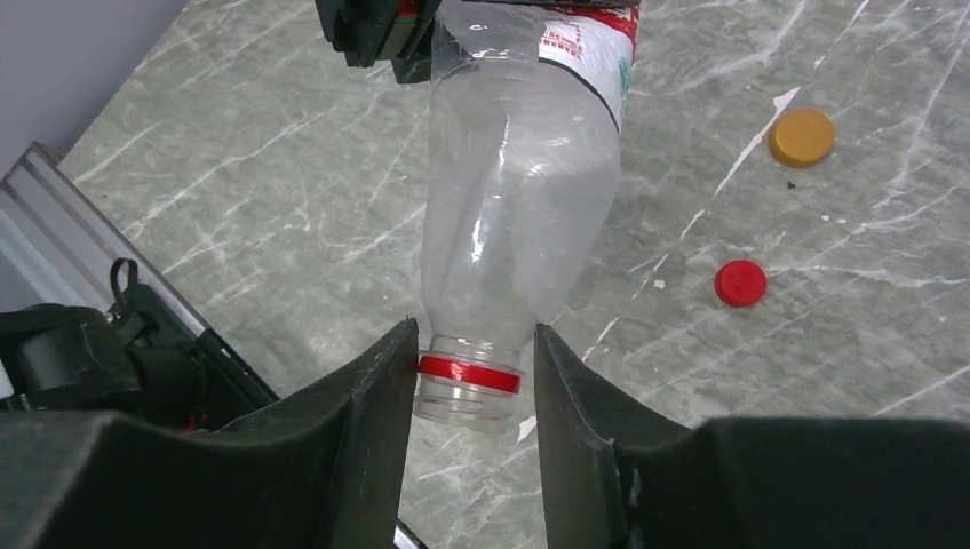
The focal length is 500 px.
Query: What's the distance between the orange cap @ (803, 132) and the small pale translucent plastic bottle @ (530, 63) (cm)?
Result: About 29.1 centimeters apart.
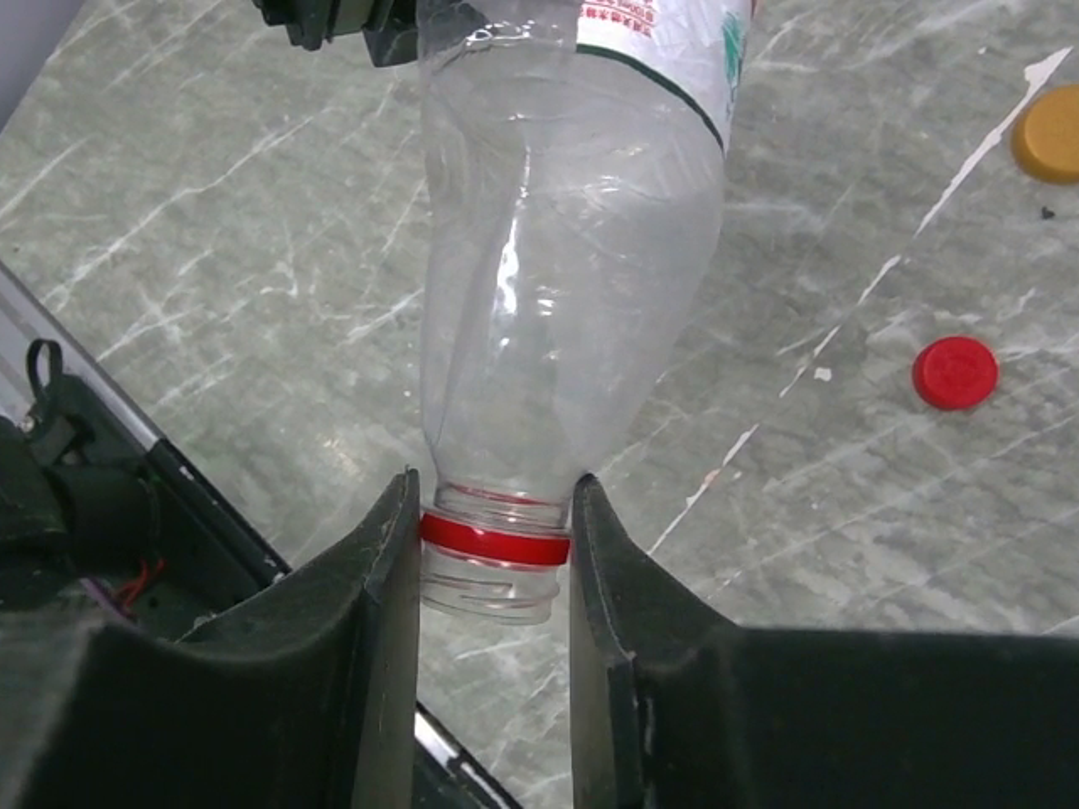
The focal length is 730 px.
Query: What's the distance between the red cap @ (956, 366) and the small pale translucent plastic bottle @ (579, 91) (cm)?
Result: About 25.7 centimeters apart.
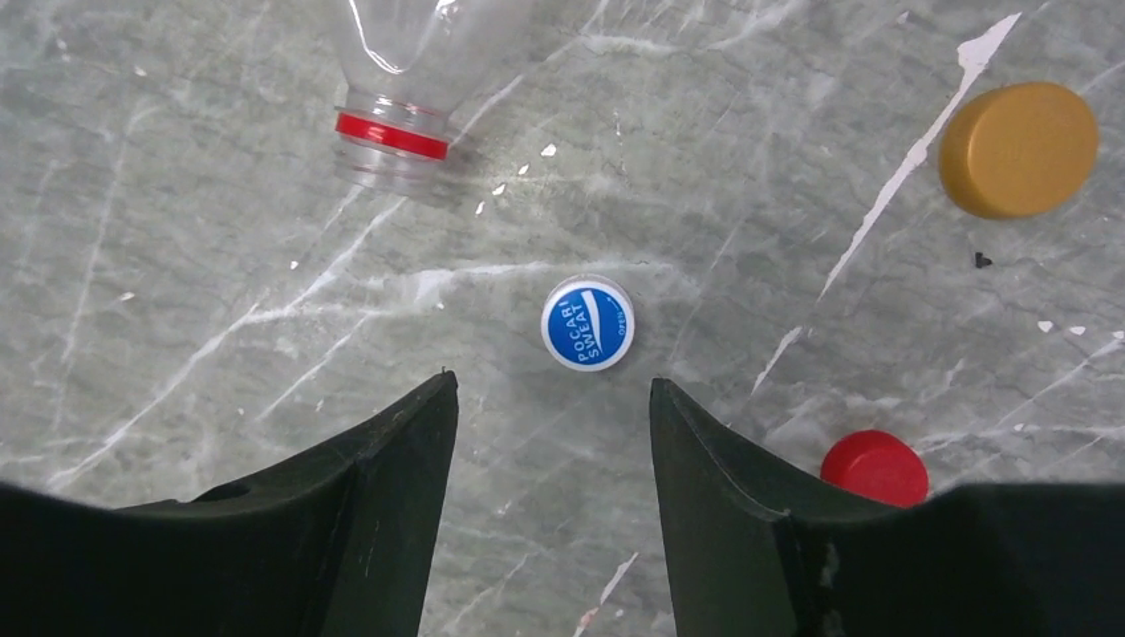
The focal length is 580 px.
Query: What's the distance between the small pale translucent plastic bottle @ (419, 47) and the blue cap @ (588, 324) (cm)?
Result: About 9.0 centimeters apart.
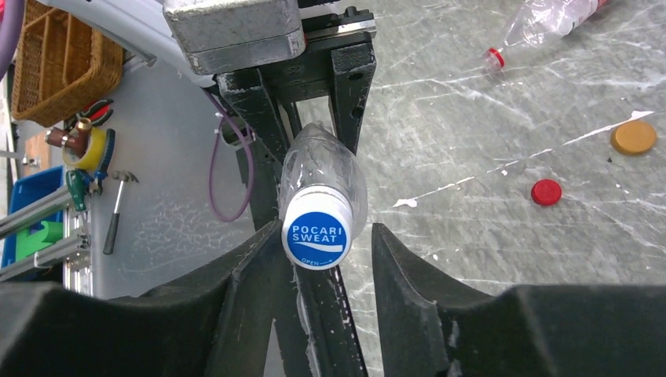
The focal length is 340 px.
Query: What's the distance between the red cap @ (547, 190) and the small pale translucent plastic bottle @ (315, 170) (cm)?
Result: About 35.2 centimeters apart.
